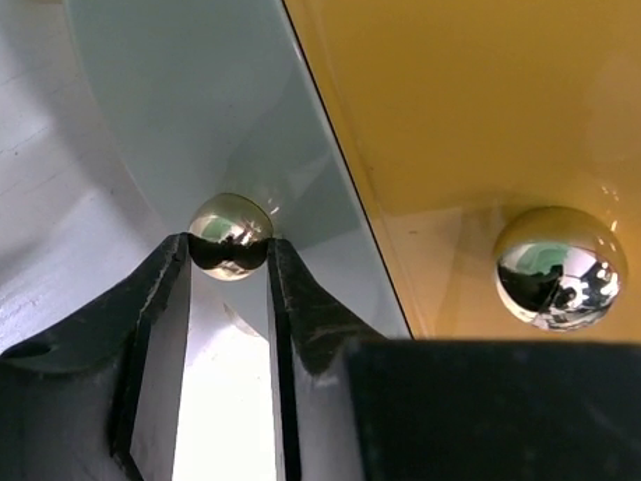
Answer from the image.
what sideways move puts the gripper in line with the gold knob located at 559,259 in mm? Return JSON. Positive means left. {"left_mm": -61}
